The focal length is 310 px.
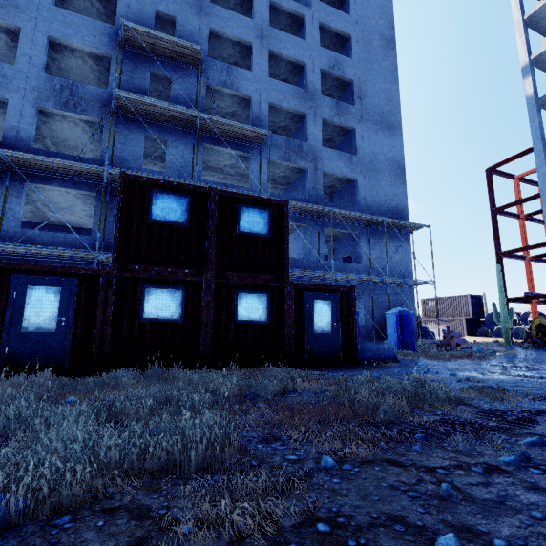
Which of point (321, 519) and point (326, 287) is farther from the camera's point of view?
point (326, 287)

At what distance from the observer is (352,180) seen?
75.7 feet

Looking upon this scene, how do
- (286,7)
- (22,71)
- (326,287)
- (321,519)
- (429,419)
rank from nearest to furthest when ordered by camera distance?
(321,519)
(429,419)
(326,287)
(22,71)
(286,7)

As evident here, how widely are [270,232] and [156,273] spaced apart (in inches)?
141

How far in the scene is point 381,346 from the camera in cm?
1095

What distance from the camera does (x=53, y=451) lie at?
242cm

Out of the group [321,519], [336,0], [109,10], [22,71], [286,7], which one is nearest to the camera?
[321,519]

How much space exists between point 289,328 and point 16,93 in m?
17.2

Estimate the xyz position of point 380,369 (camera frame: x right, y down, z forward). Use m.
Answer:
(3.19, 2.88, 9.11)

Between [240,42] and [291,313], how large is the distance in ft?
67.5

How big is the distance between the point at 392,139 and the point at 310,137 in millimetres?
7471

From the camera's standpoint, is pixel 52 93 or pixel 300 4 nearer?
pixel 52 93

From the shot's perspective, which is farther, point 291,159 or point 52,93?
point 291,159

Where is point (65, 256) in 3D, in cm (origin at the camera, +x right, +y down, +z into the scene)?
(-932, -75, 1357)

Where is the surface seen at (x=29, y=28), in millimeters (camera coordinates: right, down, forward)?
(-12132, -12170, 15113)

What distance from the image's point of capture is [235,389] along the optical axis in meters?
4.53

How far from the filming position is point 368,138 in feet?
75.1

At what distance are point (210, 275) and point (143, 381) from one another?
3.19 metres

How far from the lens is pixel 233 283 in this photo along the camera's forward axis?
8.71 meters

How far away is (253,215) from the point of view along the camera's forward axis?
30.6ft

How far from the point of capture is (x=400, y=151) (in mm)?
24004

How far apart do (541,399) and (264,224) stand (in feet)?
24.2

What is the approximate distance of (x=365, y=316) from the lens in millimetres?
20104
